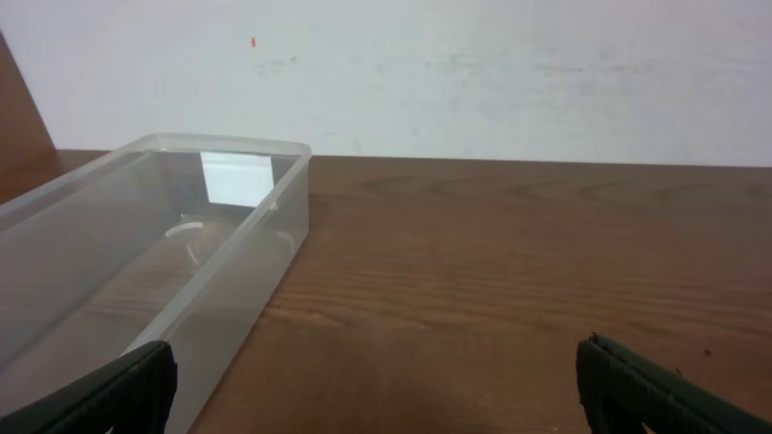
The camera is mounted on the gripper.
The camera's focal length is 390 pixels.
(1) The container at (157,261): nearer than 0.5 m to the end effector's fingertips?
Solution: Yes
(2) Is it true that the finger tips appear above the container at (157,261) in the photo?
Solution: No.
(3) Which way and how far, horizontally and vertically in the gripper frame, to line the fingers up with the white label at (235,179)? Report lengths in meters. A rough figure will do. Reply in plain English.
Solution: The alignment correction needed for the white label at (235,179) in the tool frame is 0.17 m to the left and 0.08 m down.
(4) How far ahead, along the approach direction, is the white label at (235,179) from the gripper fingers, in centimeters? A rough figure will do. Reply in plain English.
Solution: To be level with the white label at (235,179), the gripper must still advance 33 cm.
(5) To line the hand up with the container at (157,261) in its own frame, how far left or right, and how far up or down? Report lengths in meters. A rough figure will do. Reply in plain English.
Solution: The alignment correction needed for the container at (157,261) in the end effector's frame is 0.23 m to the left and 0.14 m down.
